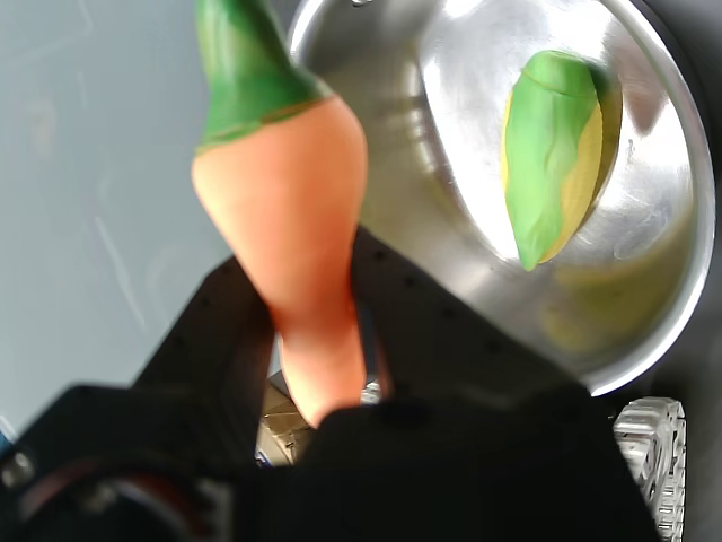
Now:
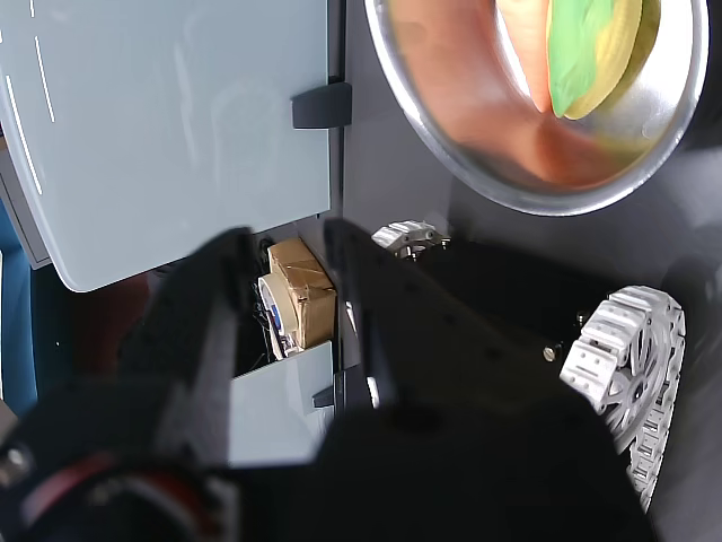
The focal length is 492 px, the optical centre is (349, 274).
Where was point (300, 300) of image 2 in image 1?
[288, 446]
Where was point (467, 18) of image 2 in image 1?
[404, 172]
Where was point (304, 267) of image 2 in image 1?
[281, 411]
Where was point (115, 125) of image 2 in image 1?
[62, 341]
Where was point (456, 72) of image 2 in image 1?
[408, 242]
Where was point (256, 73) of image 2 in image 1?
[186, 252]
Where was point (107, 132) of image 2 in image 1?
[57, 350]
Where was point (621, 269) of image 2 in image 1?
hidden
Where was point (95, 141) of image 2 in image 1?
[47, 361]
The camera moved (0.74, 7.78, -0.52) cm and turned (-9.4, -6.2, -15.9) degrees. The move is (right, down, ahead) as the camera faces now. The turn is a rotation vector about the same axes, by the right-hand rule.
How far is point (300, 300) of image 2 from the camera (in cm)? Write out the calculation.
Match in image 1: (288, 446)
Lens distortion: too large to triangulate
Depth by eye ≈ 73.2 cm
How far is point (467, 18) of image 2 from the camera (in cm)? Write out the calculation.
Match in image 1: (404, 172)
Lens distortion: too large to triangulate
Depth by eye ≈ 28.0 cm
